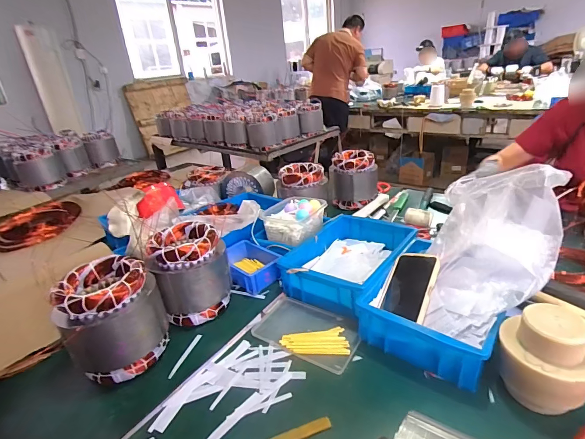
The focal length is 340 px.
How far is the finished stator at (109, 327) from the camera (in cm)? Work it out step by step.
Edge pixels: (84, 264), (135, 378)
Real size ≈ 20.9 cm
Apparent size = √((135 - 84)² + (378 - 264)²) = 125 px
Distance from the camera = focal length × real size / apparent size = 340 × 20.9 / 125 = 56.8 cm
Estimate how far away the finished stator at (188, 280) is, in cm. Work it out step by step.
Edge pixels: (188, 220), (188, 326)
Real size ≈ 21.3 cm
Apparent size = 326 - 220 = 106 px
Distance from the camera = focal length × real size / apparent size = 340 × 21.3 / 106 = 68.3 cm
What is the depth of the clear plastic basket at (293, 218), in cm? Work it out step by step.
Edge pixels: (259, 217), (324, 217)
Real size ≈ 16.0 cm
Apparent size = 324 - 259 = 65 px
Distance from the camera = focal length × real size / apparent size = 340 × 16.0 / 65 = 83.7 cm
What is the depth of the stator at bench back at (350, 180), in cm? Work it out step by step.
Edge pixels: (353, 149), (353, 210)
Real size ≈ 20.0 cm
Apparent size = 210 - 149 = 61 px
Distance from the camera = focal length × real size / apparent size = 340 × 20.0 / 61 = 111.5 cm
